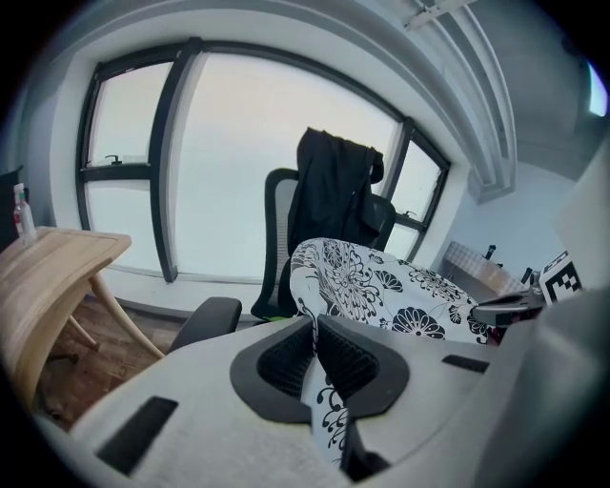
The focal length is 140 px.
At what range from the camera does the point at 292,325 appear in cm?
9.0

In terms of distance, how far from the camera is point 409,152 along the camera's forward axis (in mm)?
928

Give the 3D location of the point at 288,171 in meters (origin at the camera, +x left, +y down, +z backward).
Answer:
(0.064, -0.245, -0.450)

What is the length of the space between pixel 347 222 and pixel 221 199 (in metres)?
0.758

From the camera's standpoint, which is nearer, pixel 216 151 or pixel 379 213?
pixel 379 213

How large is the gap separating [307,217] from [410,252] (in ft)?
5.529

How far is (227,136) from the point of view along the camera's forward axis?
2.097 feet

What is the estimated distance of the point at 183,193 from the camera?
0.698 m

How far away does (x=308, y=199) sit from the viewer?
17.41 inches

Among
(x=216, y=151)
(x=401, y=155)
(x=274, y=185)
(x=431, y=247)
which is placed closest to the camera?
(x=274, y=185)

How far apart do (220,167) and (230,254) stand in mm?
578

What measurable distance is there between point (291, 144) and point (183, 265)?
3.671 ft

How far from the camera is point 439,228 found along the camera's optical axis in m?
1.292

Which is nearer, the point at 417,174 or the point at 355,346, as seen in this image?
the point at 355,346

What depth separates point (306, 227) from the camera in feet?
1.463

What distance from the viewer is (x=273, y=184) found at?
43.9 cm

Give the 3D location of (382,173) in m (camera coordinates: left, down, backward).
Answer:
(-0.305, -0.284, -0.511)

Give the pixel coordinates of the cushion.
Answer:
(380, 281)
